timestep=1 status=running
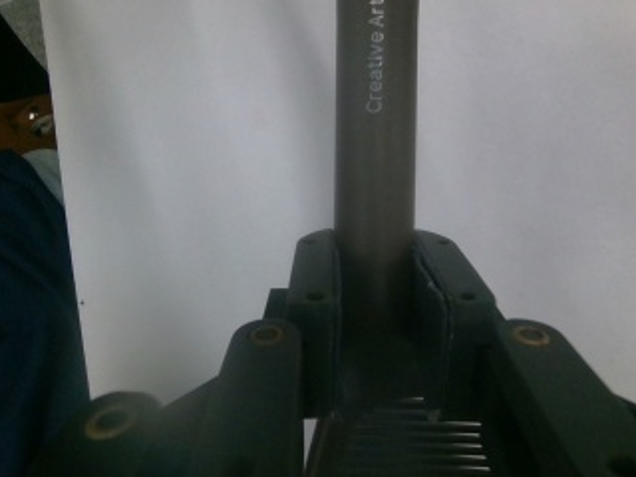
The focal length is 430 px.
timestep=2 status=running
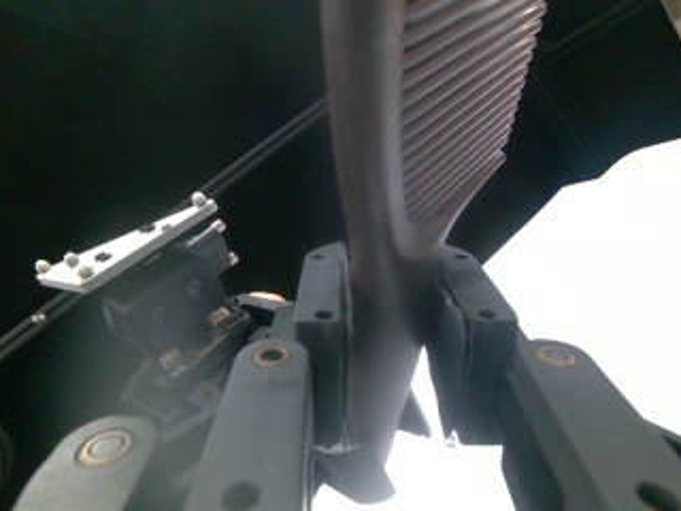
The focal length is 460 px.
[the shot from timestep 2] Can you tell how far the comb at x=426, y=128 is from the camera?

approximately 7.1 centimeters

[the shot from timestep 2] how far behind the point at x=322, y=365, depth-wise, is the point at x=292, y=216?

approximately 113.6 centimeters

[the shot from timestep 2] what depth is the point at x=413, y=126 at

approximately 6.8 centimeters

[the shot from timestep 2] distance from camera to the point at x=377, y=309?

approximately 8.6 centimeters

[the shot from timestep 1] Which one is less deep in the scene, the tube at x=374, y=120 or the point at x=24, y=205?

the tube at x=374, y=120

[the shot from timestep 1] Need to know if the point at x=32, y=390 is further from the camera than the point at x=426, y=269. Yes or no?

yes

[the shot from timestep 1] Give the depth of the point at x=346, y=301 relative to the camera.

approximately 8.8 centimeters

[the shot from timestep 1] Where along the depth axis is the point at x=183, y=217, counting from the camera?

approximately 19.3 centimeters

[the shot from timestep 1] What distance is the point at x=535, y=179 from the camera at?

approximately 17.2 centimeters

